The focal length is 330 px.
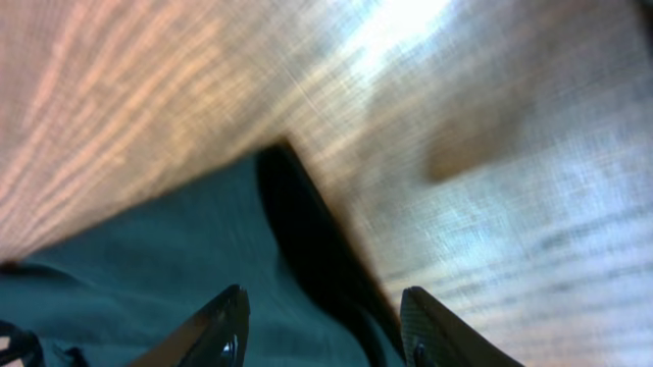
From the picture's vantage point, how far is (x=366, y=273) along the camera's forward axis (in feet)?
0.48

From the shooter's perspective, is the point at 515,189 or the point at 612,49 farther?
the point at 515,189

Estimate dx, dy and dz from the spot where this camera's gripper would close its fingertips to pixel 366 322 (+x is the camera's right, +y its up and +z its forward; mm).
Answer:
(21, -32, 63)

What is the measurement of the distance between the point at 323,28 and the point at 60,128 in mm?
170

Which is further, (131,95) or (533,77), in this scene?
(131,95)

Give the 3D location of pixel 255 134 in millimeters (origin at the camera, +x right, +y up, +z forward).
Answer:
(-27, 19, 131)

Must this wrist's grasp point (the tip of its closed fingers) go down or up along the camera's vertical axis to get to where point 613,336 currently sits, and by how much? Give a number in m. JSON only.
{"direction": "down", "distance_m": 0.019}

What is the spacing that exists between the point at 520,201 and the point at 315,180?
0.07m

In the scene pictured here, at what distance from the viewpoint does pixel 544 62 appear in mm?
83

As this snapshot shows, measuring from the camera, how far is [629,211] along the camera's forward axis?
0.09 meters

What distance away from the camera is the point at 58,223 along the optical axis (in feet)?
0.81

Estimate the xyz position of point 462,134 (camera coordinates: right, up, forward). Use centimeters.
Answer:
(4.2, 1.5, 10.0)

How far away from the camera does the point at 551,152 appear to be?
0.09 metres

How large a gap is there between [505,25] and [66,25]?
17.0 cm

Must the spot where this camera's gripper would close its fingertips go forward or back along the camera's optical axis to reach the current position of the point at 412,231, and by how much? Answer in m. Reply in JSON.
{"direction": "forward", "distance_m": 0.030}

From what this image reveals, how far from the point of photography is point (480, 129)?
9.7 centimetres

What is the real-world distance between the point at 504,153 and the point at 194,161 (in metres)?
0.13

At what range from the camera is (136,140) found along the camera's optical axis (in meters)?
0.16

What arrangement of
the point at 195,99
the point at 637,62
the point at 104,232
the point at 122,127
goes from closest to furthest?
1. the point at 637,62
2. the point at 195,99
3. the point at 122,127
4. the point at 104,232

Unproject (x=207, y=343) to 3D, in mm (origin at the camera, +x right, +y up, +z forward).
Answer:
(-23, -32, 66)

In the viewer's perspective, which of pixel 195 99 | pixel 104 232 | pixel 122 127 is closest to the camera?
pixel 195 99

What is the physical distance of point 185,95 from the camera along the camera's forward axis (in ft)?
0.44

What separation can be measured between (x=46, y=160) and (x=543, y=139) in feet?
0.86

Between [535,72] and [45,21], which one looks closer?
[535,72]

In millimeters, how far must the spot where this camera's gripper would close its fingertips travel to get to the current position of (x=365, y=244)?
47

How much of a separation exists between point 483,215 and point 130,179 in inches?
6.92

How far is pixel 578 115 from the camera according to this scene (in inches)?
3.38
